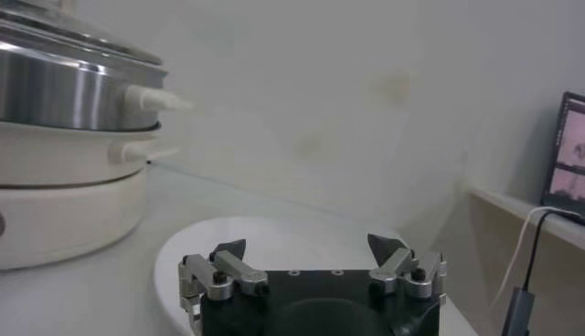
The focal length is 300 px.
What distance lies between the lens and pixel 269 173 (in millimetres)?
724

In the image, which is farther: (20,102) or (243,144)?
(243,144)

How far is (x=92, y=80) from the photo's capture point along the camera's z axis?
0.281 meters

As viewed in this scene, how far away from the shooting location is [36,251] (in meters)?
0.288

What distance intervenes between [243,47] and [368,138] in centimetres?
35.2

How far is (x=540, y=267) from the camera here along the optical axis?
2.369 feet

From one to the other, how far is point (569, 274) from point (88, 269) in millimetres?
985

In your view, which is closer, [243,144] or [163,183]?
[163,183]

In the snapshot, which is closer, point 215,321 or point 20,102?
point 215,321

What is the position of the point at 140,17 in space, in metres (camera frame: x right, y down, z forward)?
(-0.340, -0.342, 0.655)

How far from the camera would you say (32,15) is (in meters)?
0.243

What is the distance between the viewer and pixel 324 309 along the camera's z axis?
13.2 cm

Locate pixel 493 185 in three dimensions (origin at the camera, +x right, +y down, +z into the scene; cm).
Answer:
(48.4, 3.0, 72.9)

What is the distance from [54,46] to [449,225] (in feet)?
2.638

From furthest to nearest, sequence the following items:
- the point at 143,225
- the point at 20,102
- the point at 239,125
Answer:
the point at 239,125 > the point at 143,225 > the point at 20,102

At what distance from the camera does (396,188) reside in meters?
0.730

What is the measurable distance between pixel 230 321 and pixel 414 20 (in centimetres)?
72.6

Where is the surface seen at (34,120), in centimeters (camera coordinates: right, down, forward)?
(-22.4, -4.5, 25.6)

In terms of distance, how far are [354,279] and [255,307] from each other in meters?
0.054

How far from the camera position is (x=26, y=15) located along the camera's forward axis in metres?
0.239

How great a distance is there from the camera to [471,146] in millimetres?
710

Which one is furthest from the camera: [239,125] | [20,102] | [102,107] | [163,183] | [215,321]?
[239,125]

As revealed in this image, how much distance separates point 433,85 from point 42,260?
0.746m
